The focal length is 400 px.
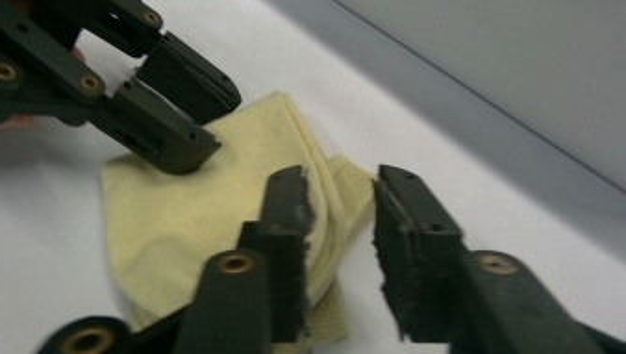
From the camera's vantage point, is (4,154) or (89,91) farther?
(4,154)

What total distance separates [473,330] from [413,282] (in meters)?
0.013

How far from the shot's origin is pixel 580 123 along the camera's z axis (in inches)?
6.01

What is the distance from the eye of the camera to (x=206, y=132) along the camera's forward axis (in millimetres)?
147

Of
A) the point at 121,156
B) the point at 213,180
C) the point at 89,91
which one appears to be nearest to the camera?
the point at 89,91

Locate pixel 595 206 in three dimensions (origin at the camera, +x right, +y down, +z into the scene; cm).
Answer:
(11.0, 1.2, 15.7)

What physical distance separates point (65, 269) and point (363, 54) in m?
0.163

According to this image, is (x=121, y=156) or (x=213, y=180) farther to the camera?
(x=121, y=156)

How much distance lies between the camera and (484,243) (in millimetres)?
149

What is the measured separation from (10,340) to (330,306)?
0.355 feet

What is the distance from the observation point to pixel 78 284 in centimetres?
14.3

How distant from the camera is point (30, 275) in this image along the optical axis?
0.145 metres

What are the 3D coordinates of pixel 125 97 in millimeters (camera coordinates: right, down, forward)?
(-63, -27, 134)

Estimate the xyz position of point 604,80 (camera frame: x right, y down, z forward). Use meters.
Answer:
(0.098, -0.032, 0.135)

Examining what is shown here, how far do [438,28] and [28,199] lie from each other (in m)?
0.188

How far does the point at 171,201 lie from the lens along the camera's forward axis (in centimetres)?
14.2

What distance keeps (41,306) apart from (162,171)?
0.062 meters

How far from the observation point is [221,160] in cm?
15.3

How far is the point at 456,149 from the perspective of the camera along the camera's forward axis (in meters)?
0.173

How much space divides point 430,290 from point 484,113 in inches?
5.22

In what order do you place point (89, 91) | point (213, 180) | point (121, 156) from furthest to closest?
point (121, 156) > point (213, 180) > point (89, 91)

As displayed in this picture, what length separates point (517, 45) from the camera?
0.502ft

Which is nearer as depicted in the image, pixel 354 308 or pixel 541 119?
pixel 354 308
